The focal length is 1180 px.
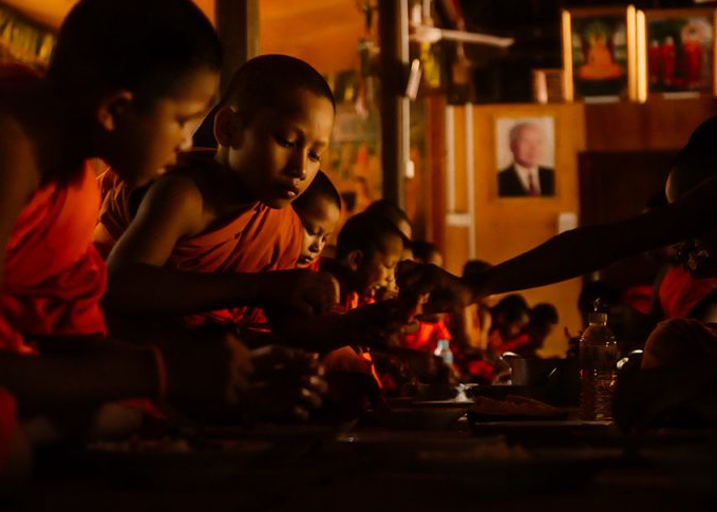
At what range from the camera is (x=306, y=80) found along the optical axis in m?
2.73

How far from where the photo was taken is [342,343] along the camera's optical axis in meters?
2.54

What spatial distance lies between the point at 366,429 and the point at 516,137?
8.59 metres

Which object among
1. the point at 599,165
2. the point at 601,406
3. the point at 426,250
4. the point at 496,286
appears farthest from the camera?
the point at 599,165

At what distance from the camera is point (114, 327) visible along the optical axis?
2639 mm

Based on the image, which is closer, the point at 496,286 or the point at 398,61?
the point at 496,286

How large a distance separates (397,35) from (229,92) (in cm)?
554

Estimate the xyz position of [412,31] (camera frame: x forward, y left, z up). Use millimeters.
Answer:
(9492, -436, 1822)

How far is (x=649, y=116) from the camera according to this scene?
10795mm

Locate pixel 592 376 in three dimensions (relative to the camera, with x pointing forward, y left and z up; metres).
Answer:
(3.00, -0.60, -0.31)

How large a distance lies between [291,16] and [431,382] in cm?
494

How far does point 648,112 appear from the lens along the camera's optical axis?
1080cm

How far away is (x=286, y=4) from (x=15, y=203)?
641cm

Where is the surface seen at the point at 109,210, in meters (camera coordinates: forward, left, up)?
(2.99, 0.63, 0.11)

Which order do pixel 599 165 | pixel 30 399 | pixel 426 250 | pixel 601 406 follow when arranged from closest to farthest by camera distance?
pixel 30 399 < pixel 601 406 < pixel 426 250 < pixel 599 165

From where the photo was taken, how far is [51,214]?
1.71 metres

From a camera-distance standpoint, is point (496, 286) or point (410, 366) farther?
point (410, 366)

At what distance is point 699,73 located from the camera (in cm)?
1127

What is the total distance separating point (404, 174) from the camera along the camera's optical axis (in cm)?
900

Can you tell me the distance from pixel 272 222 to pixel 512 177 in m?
8.02

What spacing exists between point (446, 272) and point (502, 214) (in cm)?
839

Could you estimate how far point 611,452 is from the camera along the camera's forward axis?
1.61 meters
